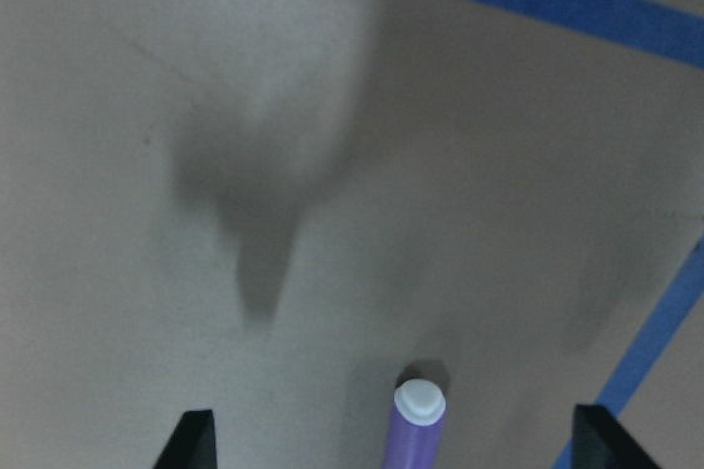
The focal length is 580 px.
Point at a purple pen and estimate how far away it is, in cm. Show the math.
Location: (418, 410)
Edges: (386, 442), (437, 450)
Size in pixels = √((437 − 386)² + (450 − 442)²) = 52 px
Real size ≈ 1.5 cm
Depth = focal length × real size ÷ size in pixels = 580 × 1.5 ÷ 52 = 16.7 cm
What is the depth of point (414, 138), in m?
0.140
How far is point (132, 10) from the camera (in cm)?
12.7
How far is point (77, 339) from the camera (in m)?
0.172
